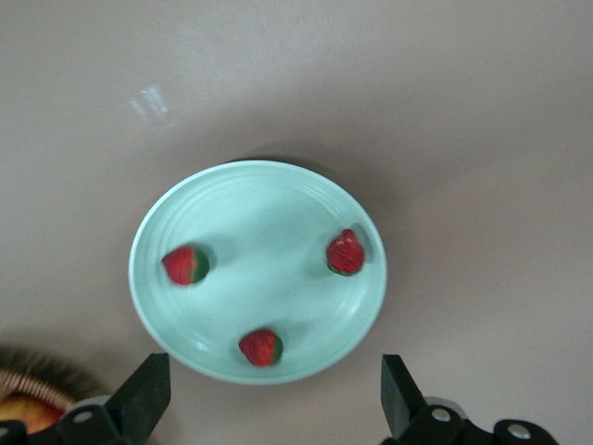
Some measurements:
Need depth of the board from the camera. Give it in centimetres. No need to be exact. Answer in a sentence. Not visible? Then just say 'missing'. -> missing
Where in the image do you see a brown wicker basket, and how far from the camera (in centimetres)? Not visible? Then just say 'missing'. -> [32, 381], 29 centimetres
Where does the pale mint plate seen at [264, 208] lie vertically with respect to the gripper's line of approach, according to the wrist camera in centimetres? No need to be exact. Tell me briefly. Not visible? Then just say 'missing'. -> Should be 7 centimetres up.
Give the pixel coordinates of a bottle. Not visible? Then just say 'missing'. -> missing
